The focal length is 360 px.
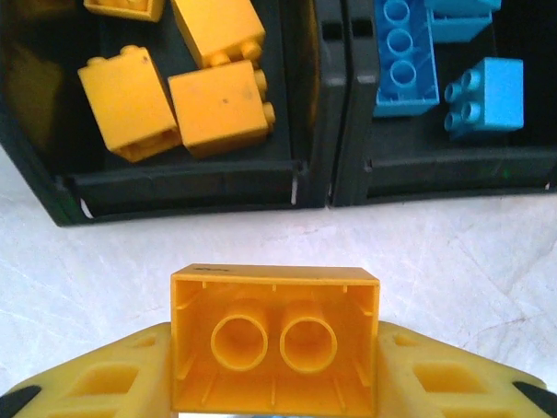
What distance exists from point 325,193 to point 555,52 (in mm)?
128

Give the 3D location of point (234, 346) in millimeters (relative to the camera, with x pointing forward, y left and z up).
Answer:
(82, 10, -31)

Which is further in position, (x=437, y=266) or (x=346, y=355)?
(x=437, y=266)

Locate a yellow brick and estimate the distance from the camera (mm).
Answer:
(274, 309), 85 mm

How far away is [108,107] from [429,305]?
188 millimetres

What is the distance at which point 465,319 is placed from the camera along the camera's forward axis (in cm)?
19.6

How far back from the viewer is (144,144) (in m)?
0.171

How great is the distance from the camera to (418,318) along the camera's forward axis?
0.194 meters

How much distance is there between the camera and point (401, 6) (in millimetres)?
179

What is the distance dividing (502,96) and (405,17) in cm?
6.0

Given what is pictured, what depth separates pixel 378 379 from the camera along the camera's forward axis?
6.4 centimetres

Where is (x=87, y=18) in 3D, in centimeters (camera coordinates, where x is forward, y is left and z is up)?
(18.0, 9.7, 9.7)

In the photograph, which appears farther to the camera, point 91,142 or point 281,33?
point 281,33

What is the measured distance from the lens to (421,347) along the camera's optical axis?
0.252 feet

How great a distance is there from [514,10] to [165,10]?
186mm

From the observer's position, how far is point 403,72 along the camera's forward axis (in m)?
0.180

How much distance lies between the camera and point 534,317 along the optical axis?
19.9cm

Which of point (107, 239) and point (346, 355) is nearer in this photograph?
point (346, 355)
